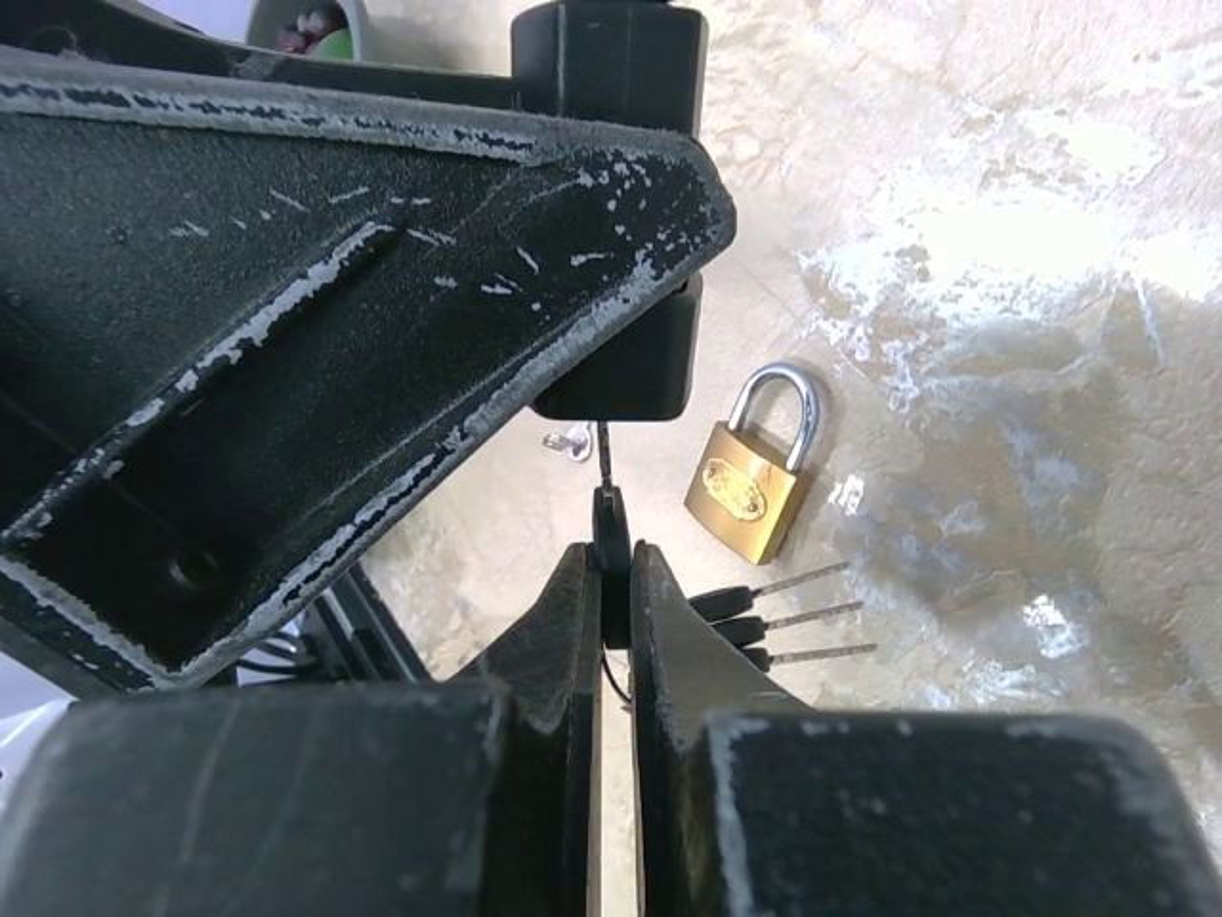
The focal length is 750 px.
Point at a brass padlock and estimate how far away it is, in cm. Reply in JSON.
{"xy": [749, 491], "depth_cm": 22.7}
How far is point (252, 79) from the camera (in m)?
0.07
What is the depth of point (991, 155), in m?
0.18
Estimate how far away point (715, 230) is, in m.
0.08
